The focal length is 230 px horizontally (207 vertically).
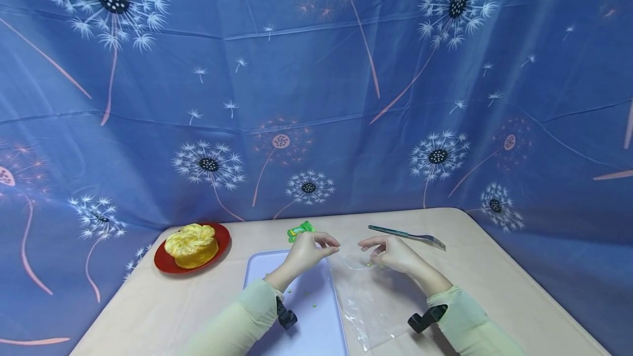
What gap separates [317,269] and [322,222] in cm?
19.4

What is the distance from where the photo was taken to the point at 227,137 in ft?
1.76

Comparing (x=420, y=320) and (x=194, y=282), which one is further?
(x=194, y=282)

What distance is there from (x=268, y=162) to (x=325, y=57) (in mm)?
292

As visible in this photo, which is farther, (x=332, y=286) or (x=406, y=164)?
(x=406, y=164)

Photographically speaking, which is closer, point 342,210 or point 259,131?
point 259,131

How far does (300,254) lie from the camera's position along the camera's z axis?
1.476 ft

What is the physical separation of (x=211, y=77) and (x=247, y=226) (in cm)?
50.9

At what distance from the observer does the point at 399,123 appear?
567 millimetres

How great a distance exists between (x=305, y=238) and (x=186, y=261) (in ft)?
1.18

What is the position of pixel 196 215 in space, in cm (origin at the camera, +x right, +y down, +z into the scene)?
(-37.1, 13.4, 74.7)

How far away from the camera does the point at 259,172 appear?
61.2cm

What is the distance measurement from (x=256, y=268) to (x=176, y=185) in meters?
0.33

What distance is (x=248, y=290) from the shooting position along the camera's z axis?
1.318 ft

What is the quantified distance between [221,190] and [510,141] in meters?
0.76

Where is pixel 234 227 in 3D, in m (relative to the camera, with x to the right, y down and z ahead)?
(-0.258, 0.186, 0.780)

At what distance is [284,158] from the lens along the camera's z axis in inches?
23.13

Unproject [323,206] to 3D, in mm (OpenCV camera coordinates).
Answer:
(42, 100, 731)

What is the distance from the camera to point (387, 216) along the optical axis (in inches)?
29.83

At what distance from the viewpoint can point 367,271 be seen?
0.57 metres

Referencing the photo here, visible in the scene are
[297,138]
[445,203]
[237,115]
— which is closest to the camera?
[237,115]

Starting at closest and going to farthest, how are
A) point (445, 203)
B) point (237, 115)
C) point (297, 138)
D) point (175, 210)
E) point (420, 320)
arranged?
1. point (420, 320)
2. point (237, 115)
3. point (297, 138)
4. point (175, 210)
5. point (445, 203)

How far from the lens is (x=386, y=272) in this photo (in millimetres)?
581
